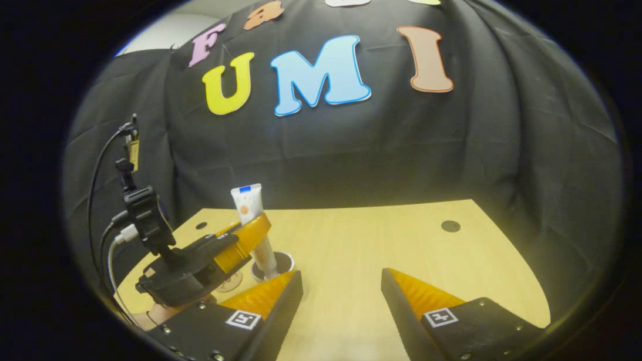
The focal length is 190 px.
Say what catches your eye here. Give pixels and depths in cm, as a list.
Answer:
- counter [377, 250]: 39.1 cm

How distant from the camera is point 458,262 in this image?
280 millimetres

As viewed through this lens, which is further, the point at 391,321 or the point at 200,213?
the point at 200,213

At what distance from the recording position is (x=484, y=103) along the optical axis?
1.269 ft

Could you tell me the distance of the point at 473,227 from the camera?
0.36 m

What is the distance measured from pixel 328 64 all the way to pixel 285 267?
659 millimetres

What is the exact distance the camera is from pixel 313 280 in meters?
0.34

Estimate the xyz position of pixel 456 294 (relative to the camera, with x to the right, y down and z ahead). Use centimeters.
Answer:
(23.3, 22.7, 20.7)

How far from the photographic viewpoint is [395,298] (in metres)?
0.09

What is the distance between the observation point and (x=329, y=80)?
1.764ft

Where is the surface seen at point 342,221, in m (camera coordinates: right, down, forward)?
(0.064, 0.139, 0.548)

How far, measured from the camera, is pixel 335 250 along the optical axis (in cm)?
42.2

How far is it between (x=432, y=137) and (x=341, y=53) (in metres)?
0.44

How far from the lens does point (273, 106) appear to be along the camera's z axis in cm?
64.7

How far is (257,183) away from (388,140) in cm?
54.6

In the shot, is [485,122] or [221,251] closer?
[221,251]

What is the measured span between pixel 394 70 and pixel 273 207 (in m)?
0.73

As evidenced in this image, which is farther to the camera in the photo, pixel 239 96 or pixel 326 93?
pixel 239 96
